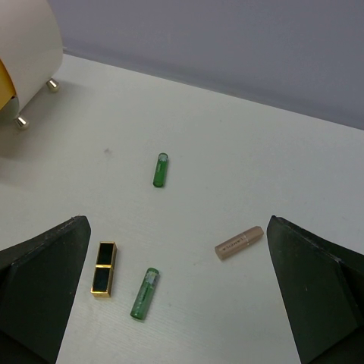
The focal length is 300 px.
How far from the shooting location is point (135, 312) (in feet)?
1.265

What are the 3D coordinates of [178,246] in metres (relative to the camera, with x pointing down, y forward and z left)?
(0.099, 0.457, 0.005)

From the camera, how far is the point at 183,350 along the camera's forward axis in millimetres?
374

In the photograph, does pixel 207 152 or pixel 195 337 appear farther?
pixel 207 152

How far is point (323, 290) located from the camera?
0.092m

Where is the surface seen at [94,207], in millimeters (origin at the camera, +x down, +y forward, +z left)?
(42, 493, 145)

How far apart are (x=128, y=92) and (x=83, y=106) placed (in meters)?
0.104

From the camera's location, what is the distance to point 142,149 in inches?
22.55

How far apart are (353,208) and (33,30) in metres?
0.631

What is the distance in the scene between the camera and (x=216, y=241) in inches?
18.33

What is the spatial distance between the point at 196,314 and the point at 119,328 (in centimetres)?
10.2

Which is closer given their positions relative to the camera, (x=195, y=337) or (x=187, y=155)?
(x=195, y=337)

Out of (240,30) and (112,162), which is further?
(240,30)

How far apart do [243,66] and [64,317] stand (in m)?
0.647

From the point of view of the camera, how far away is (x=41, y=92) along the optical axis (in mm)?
665

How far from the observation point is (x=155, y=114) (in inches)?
24.98

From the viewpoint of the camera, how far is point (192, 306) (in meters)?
0.407
